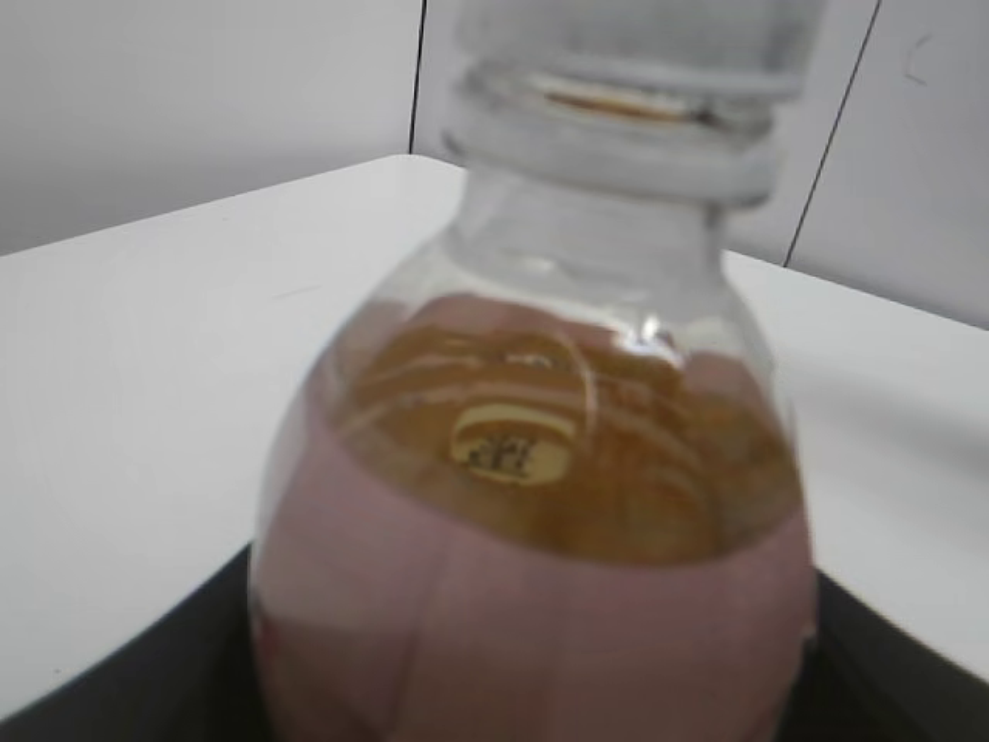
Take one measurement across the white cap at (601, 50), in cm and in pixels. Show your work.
Real size ~ 29.4 cm
Opposite edges: (467, 50), (810, 50)
Size in the image = 810 - 467 = 343 px
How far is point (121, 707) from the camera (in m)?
0.068
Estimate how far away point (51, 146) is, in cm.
52.4
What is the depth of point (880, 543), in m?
0.342
